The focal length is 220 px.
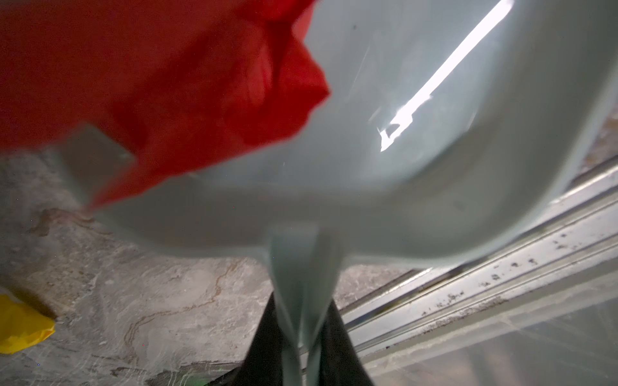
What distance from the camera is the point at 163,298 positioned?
14.6cm

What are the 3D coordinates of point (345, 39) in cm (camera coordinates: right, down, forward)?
(1.1, -3.6, 5.9)

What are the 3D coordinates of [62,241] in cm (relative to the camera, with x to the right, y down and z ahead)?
(-13.1, 3.0, 11.7)

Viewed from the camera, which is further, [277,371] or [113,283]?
[113,283]

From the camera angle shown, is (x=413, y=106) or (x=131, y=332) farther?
(x=131, y=332)

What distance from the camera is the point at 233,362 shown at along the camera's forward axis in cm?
20.7

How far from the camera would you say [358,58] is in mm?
60

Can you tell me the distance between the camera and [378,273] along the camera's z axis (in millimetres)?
122

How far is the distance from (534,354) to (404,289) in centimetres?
12.6

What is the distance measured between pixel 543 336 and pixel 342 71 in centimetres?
20.7

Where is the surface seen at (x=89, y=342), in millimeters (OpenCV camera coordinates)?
(-191, 134, 193)

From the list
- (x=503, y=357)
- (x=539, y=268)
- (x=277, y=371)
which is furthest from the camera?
(x=503, y=357)

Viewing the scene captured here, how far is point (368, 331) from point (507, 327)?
0.086m

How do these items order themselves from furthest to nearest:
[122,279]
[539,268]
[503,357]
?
[503,357], [122,279], [539,268]

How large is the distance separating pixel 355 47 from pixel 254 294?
137mm

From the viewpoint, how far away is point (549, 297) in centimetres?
12.0

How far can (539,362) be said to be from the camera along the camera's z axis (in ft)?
0.535

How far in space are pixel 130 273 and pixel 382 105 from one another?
6.40 inches

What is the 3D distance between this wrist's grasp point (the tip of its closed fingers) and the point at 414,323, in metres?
0.101

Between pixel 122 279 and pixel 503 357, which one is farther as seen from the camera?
pixel 503 357

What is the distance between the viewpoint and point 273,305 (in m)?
0.084

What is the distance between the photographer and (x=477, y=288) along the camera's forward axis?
0.123 metres

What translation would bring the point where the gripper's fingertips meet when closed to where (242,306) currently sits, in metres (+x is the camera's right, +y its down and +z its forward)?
(-0.041, 0.028, 0.053)

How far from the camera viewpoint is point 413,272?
12.0 centimetres

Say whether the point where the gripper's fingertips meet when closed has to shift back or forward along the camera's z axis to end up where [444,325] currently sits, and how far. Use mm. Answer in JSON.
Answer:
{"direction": "forward", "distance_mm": 53}

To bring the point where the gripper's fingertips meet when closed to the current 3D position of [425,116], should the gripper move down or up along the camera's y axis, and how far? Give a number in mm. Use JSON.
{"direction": "up", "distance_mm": 70}

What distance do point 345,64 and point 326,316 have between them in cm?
7.5
